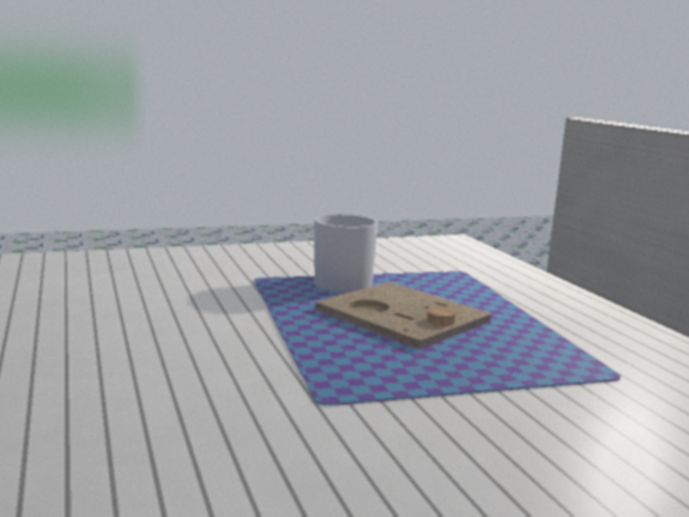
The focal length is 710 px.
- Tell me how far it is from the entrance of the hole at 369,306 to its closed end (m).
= 0.008
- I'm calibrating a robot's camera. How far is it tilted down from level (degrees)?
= 15
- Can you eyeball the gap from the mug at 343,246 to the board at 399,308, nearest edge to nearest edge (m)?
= 0.015
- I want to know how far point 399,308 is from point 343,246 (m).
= 0.119
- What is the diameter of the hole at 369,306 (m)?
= 0.049
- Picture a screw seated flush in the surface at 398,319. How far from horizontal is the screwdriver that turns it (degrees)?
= 88
